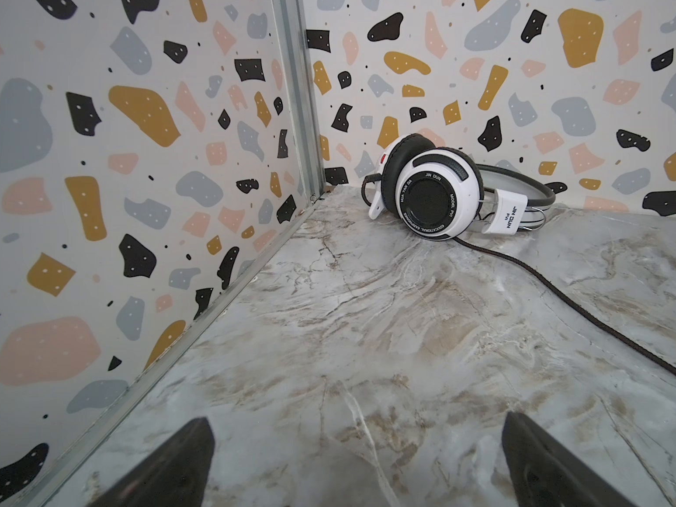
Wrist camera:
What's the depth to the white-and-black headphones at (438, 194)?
around 0.316 metres
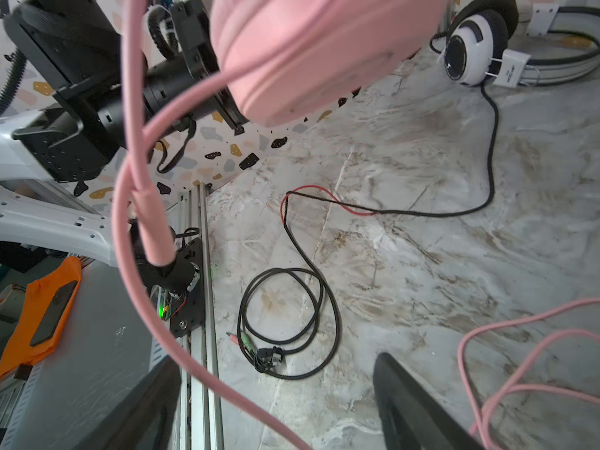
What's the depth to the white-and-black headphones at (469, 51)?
around 0.429 metres
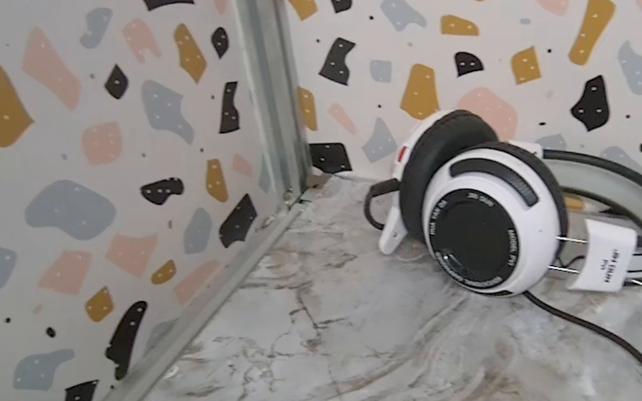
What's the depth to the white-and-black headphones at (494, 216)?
around 0.334 metres
